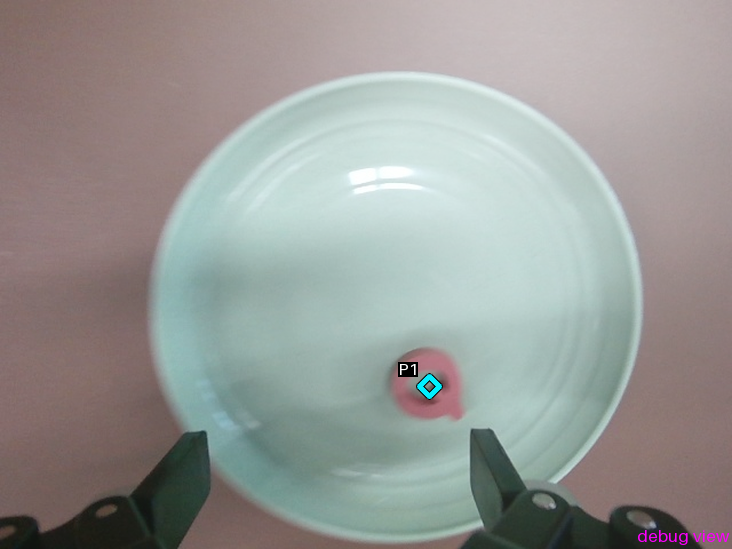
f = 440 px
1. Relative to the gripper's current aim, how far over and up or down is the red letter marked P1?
right: 3.9 cm / up: 0.4 cm
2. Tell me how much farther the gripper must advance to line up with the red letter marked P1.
approx. 4.1 cm
